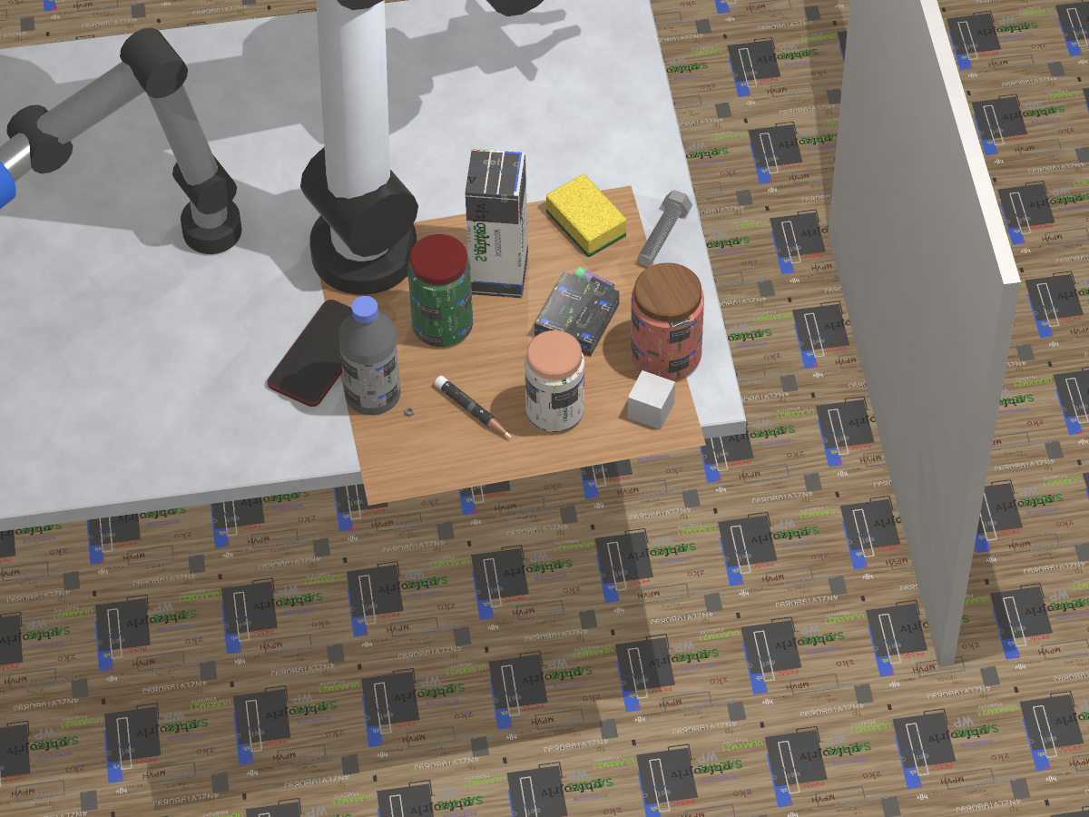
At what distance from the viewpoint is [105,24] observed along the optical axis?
5.080m

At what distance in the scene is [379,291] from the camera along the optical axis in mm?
3971

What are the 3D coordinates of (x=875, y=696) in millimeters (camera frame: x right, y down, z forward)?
(444, 387, 4364)

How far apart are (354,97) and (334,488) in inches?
38.29

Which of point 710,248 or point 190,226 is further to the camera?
point 710,248

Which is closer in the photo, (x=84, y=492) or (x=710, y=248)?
(x=84, y=492)

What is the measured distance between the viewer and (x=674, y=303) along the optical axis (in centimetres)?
379.6

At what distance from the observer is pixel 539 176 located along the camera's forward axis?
4080mm

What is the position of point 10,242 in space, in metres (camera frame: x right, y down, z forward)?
(-0.662, -0.205, 4.029)

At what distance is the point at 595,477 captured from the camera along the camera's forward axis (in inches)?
180.12

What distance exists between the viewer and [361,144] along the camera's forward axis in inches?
149.07

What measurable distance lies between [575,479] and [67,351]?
90.9 centimetres

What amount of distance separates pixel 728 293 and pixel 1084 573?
0.680 meters

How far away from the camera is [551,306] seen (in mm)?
3926

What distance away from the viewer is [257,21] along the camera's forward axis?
4.237 metres

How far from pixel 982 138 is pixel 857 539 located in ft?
2.488

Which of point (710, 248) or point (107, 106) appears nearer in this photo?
point (107, 106)

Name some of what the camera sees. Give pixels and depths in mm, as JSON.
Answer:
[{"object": "bolt", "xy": [664, 225], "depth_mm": 4002}, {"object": "jar", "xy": [667, 320], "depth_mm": 3796}]
